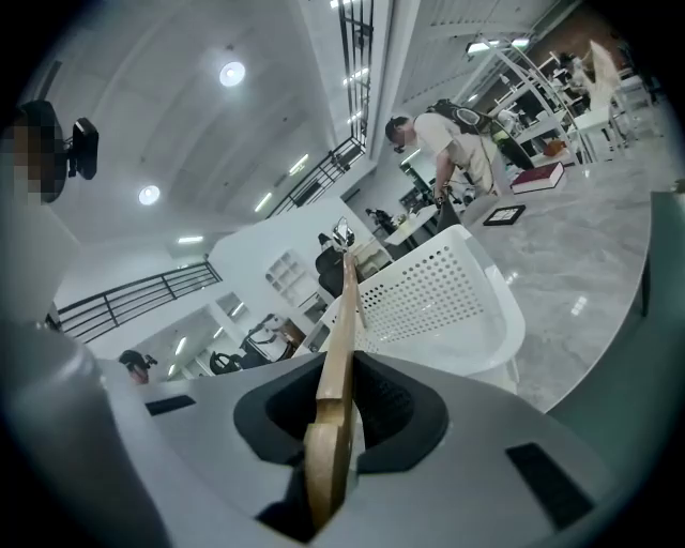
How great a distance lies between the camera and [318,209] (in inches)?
136.57

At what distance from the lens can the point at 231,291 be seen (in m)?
4.040

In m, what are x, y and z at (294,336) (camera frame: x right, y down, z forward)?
(-1.108, 1.481, 3.470)

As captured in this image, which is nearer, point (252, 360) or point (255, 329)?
point (252, 360)

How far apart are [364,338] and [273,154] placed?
7.211 meters

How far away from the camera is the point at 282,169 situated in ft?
20.418

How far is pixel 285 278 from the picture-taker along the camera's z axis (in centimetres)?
377.5

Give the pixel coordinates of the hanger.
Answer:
(339, 344)

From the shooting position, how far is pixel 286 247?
365.1cm

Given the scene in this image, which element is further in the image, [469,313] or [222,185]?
[222,185]

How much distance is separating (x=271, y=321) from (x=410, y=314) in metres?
3.856

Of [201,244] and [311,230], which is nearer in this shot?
[311,230]

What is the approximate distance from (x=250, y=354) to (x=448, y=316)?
3566mm

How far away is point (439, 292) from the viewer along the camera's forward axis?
30.9cm

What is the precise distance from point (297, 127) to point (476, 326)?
7.355 meters

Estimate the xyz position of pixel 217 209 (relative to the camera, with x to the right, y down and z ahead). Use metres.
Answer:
(-5.008, -2.510, 5.257)

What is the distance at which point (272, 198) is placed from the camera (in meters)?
7.064

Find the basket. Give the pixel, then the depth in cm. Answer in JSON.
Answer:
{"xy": [456, 289], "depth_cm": 28.8}

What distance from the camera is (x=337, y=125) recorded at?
5.258m
